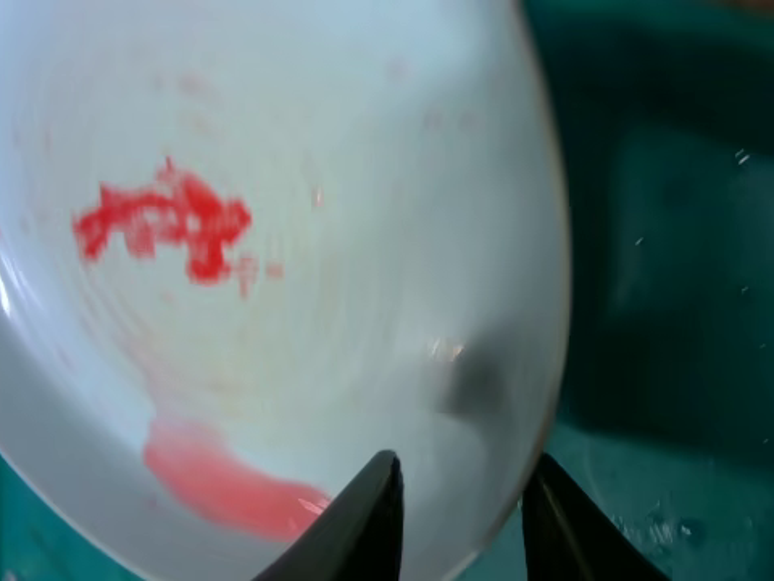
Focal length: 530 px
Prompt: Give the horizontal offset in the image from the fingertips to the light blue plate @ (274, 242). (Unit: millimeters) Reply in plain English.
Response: From here, 41 mm to the left.

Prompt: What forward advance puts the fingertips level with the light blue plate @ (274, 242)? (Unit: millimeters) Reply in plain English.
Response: About 35 mm.

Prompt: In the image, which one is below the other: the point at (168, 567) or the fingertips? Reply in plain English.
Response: In the image, the point at (168, 567) is below the fingertips.

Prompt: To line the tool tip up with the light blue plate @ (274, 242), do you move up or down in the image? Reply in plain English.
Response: Up from the camera's view.

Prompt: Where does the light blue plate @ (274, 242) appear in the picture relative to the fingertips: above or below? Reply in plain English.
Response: The light blue plate @ (274, 242) appears above the fingertips in the picture.

